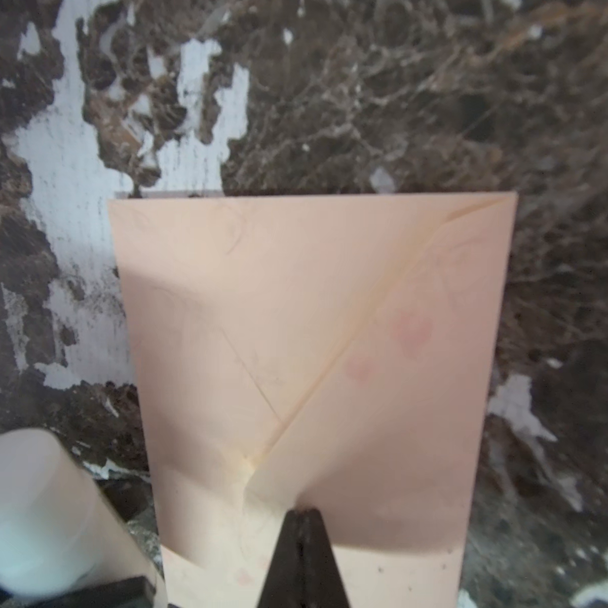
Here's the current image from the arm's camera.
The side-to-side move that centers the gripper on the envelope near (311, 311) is 0.4 cm right.
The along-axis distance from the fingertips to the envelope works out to 2.2 cm.
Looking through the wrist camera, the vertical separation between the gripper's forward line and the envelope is 4.4 cm up.
